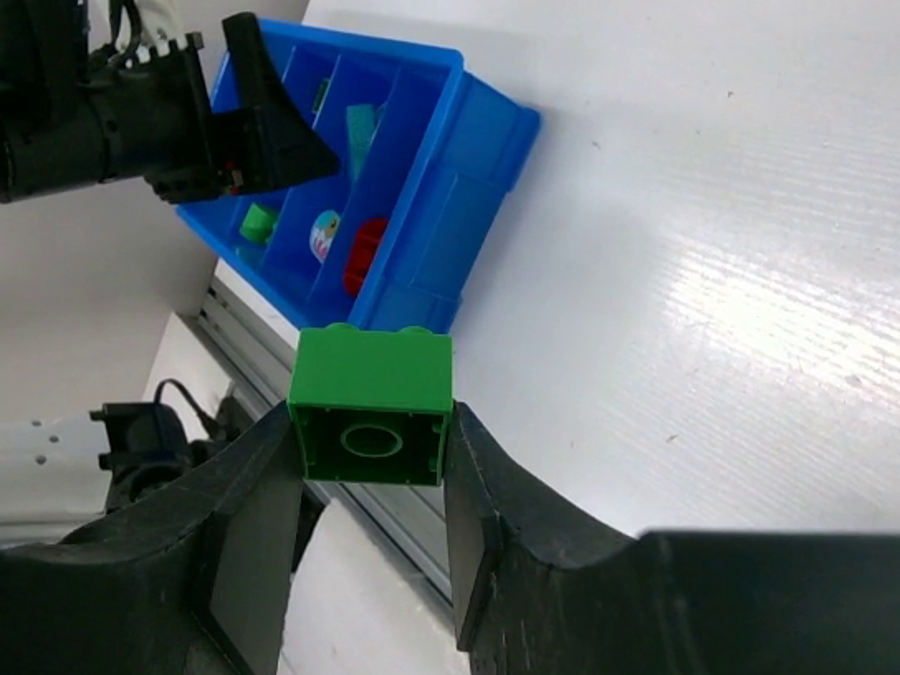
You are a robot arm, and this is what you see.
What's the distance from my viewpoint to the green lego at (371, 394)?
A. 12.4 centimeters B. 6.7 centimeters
A.
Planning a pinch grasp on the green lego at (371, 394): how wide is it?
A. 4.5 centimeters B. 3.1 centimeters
B.
